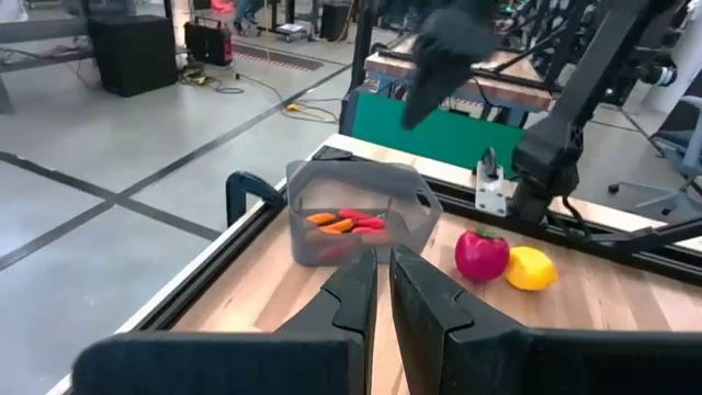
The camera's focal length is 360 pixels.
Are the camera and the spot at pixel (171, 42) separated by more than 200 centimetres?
yes

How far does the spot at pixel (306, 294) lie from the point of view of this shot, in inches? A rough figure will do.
16

